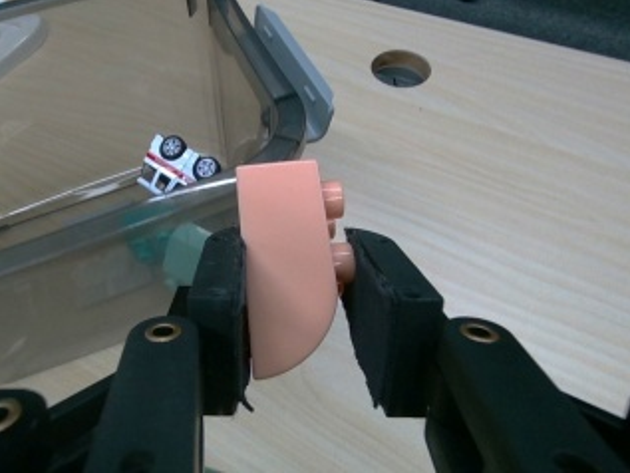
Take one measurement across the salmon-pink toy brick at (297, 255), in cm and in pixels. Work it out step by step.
Actual size ≈ 4.3 cm
Edge pixels: (289, 163), (306, 357)
Apparent size = sqrt((306 - 289)^2 + (357 - 163)^2) = 195 px
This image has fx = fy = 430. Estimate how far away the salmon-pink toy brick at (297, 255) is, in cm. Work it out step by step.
Distance from the camera = focal length * actual size / apparent size = 430 * 4.3 / 195 = 9.5 cm
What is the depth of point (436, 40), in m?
0.384
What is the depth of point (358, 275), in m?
0.090
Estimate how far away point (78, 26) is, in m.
0.239
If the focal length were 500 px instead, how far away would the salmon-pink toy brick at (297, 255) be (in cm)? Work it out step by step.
Distance from the camera = focal length * actual size / apparent size = 500 * 4.3 / 195 = 11.0 cm
